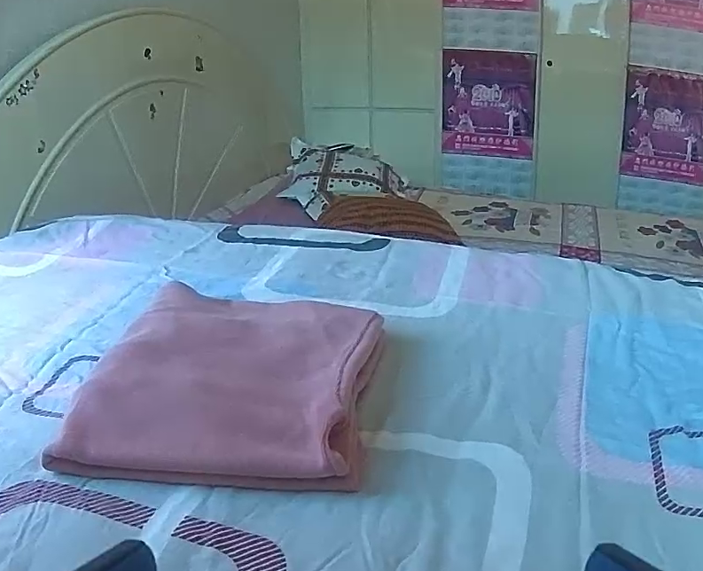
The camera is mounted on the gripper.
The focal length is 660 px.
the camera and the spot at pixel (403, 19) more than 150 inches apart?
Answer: nope
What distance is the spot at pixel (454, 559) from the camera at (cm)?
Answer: 38.4 centimetres or so.
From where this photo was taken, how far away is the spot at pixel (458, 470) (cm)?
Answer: Maybe 46.7 centimetres.
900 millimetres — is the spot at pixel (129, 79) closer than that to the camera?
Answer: nope
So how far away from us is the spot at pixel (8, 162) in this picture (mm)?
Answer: About 1227 millimetres from the camera.
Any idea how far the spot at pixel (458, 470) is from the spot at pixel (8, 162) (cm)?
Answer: The distance is about 116.6 centimetres.
